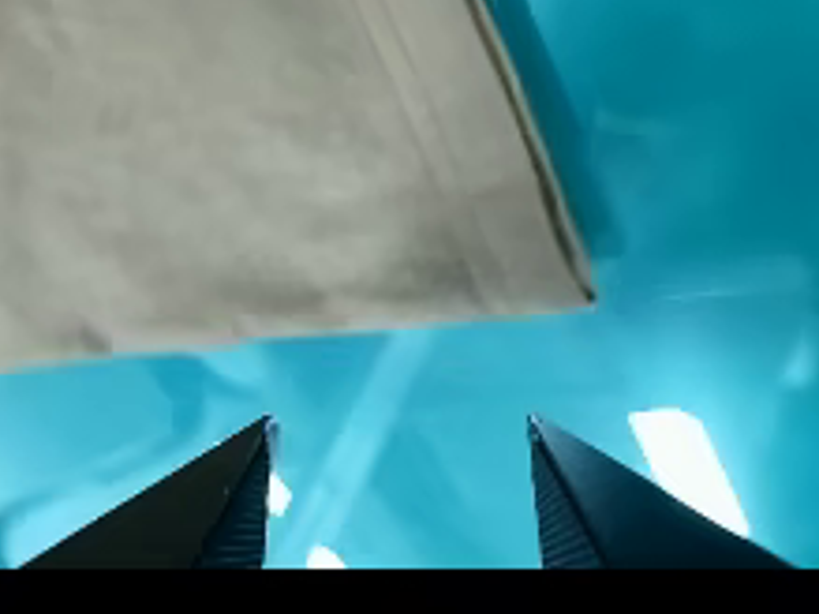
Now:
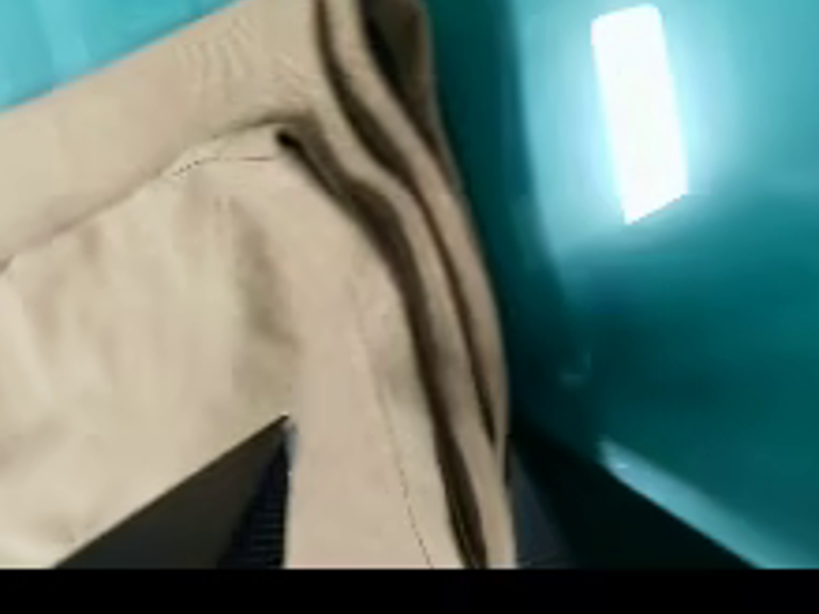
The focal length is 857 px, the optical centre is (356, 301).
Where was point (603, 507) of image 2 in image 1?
on the gripper
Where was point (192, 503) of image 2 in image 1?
on the gripper
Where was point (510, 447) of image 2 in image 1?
on the gripper
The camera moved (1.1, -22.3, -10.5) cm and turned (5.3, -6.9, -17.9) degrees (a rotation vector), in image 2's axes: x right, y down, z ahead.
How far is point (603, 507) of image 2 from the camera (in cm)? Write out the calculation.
Same point in image 1: it moves with the camera, so can't triangulate
Depth by eye ~ 14.4 cm
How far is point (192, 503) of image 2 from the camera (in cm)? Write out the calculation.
Same point in image 1: it moves with the camera, so can't triangulate
Depth by eye ~ 14.9 cm
